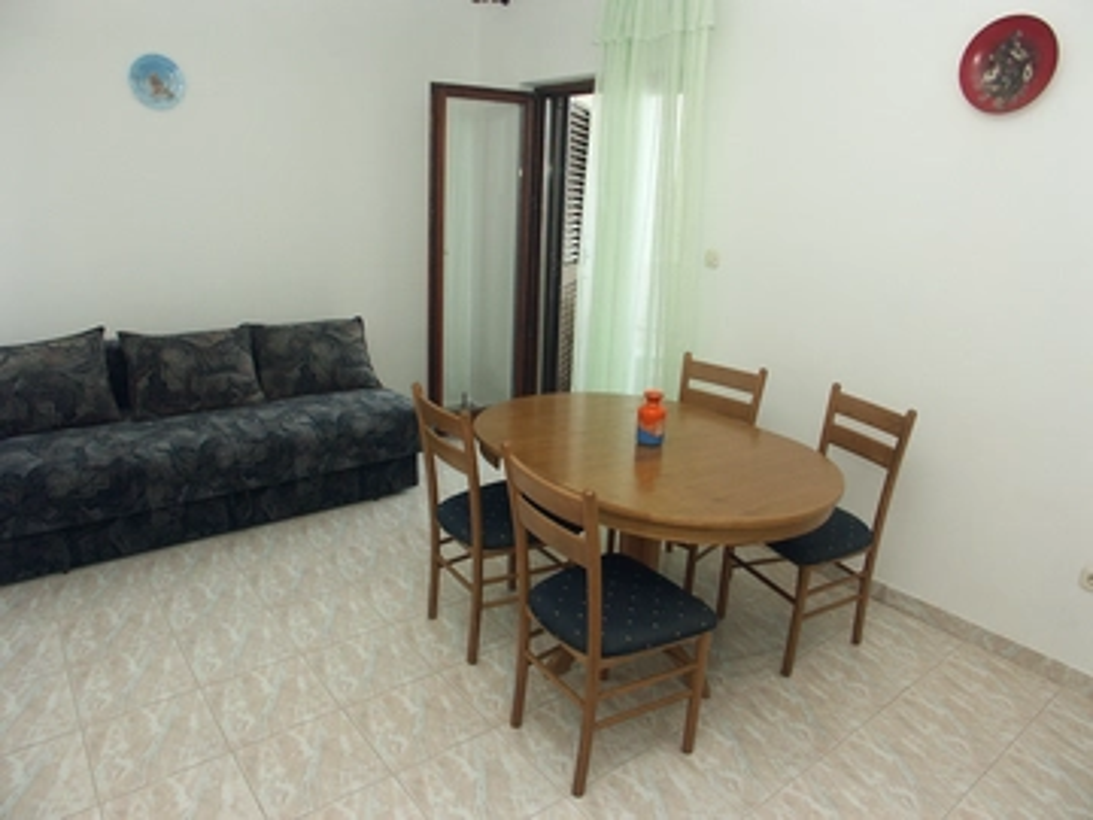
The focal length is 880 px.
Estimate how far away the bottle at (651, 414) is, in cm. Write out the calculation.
Opposite edges: (652, 389), (650, 447)
True span ≈ 18.8 cm
Apparent span = √((652 − 650)² + (447 − 389)²) = 58 px
Distance = focal length × true span / apparent span = 880 × 18.8 / 58 = 285.2 cm
